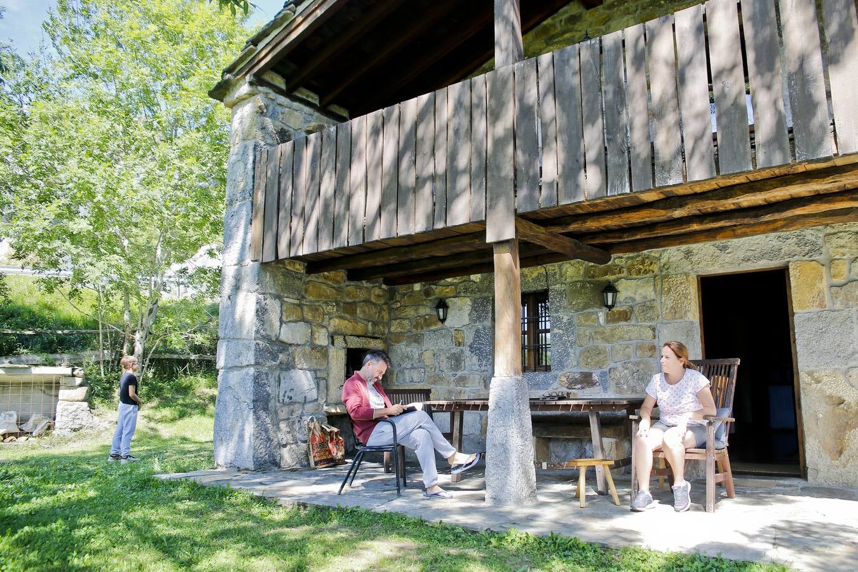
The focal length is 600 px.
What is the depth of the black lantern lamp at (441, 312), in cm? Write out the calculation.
Edge pixels: (444, 298), (440, 323)
True span ≈ 29.8 cm
Span in pixels = √((444 - 440)² + (323 - 298)²) = 25 px
Depth = focal length · true span / span in pixels = 600 · 29.8 / 25 = 715.2 cm
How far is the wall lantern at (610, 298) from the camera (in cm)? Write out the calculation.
Edge pixels: (611, 282), (606, 308)
True span ≈ 26.4 cm
Span in pixels = √((611 - 606)² + (308 - 282)²) = 26 px
Depth = focal length · true span / span in pixels = 600 · 26.4 / 26 = 609.2 cm
